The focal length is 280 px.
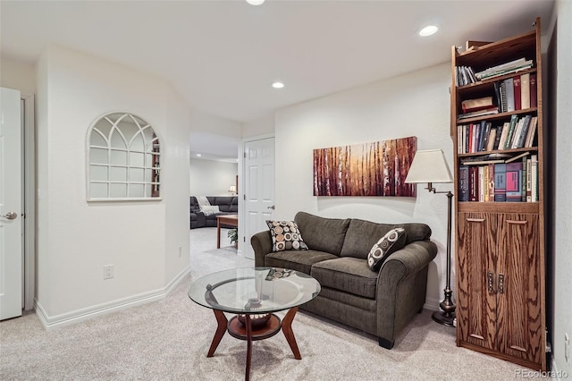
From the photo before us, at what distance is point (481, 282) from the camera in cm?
189

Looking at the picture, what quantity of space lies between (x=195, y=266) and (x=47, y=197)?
219 centimetres

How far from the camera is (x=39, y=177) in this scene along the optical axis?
243 centimetres

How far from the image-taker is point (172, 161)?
315 centimetres

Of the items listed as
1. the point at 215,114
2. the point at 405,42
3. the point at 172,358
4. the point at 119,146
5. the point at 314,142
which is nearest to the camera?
the point at 172,358

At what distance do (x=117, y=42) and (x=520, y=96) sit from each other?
2979mm

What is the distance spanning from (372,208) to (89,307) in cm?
284

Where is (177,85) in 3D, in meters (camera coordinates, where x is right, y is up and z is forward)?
(-1.21, 1.17, 3.10)

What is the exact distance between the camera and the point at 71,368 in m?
1.72

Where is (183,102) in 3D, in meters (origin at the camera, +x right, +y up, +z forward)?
(-1.31, 1.12, 3.55)

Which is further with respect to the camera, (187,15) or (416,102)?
(416,102)

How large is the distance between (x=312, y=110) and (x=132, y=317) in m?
2.96

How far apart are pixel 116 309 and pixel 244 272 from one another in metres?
1.31

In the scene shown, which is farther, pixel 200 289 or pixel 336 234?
pixel 336 234

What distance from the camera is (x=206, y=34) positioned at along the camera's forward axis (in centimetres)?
210

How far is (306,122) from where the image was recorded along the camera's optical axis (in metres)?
3.65

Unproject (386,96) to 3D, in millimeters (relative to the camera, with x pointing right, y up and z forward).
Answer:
(1063, 997, 2938)

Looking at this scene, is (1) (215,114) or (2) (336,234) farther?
(1) (215,114)

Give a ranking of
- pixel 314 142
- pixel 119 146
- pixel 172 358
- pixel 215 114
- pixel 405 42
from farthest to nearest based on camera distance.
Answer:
pixel 215 114, pixel 314 142, pixel 119 146, pixel 405 42, pixel 172 358

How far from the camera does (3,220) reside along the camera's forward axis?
2363 millimetres

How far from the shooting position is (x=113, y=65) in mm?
2559

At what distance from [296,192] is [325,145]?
752mm

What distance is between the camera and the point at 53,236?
2.26 meters
